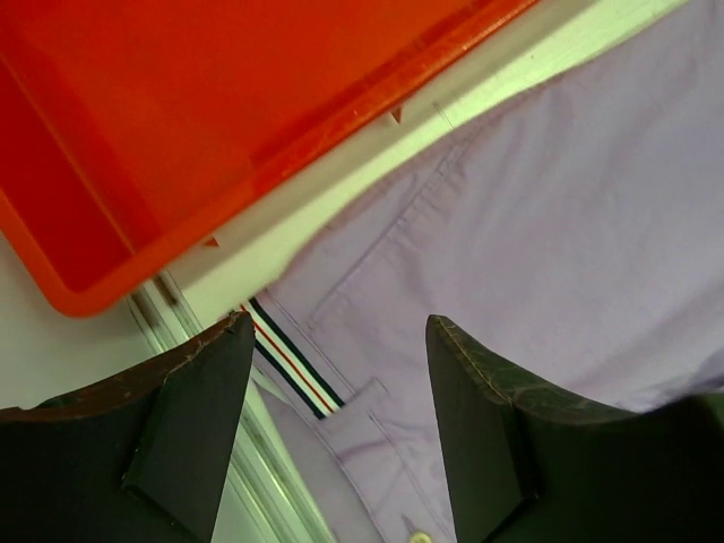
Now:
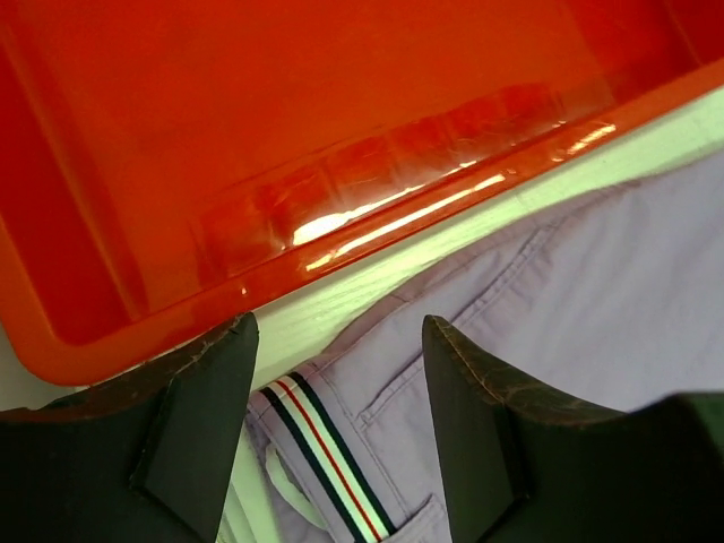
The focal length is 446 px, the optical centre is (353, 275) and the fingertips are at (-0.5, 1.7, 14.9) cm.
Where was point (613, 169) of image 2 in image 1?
[541, 63]
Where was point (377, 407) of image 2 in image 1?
[318, 316]
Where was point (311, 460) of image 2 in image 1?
[270, 359]
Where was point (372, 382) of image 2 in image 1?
[312, 298]
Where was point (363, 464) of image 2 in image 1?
[311, 359]
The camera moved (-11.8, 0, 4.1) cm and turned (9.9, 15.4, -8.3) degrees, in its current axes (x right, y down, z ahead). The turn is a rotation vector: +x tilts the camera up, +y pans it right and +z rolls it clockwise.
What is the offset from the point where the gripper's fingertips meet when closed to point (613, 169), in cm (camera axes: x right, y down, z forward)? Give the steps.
Same point in image 1: (541, 63)
Lens distortion: small
With the camera's turn undone = (541, 63) rotated by (-9.9, -15.4, 8.3) degrees = (424, 180)
Disparity in x = 424 - 613 = -189 px
Pixels from centre = 424 - 353 = 71 px
Depth = (focal length × move right - pixels from centre × move ahead) / disparity = (446 × (-11.8) - 71 × 4.1) / (-189) = (-5262.8 - 291.1) / (-189) = -5553.9 / (-189) = 29.4 cm
Right of the camera ≈ 17.4 cm
Down from the camera ≈ -7.1 cm
From the fingertips = (right, down, depth) - fingertips = (17.4, -7.1, 29.4) - (-0.5, 1.7, 14.9) = (17.9, -8.8, 14.5) cm
Would closing now pinch that exact spot? no
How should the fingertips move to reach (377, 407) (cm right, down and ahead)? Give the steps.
Same point in image 1: (318, 316)
Lens distortion: small
With the camera's turn undone = (318, 316) rotated by (-9.9, -15.4, 8.3) degrees = (176, 386)
Disparity in x = 176 - 377 = -201 px
Pixels from centre = 176 - 353 = -177 px
Depth = (focal length × move right - pixels from centre × move ahead) / disparity = (446 × (-11.8) - (-177) × 4.1) / (-201) = (-5262.8 - (-725.7)) / (-201) = -4537.1 / (-201) = 22.6 cm
Right of the camera = (x - centre x) × depth / focal length = (377 - 353) × 22.6 / 446 = 1.2 cm
Down from the camera = (y - centre y) × depth / focal length = (407 - 275) × 22.6 / 446 = 6.7 cm
From the fingertips = (right, down, depth) - fingertips = (1.2, 6.7, 22.6) - (-0.5, 1.7, 14.9) = (1.7, 5.0, 7.7) cm
Would closing now pinch that exact spot? no
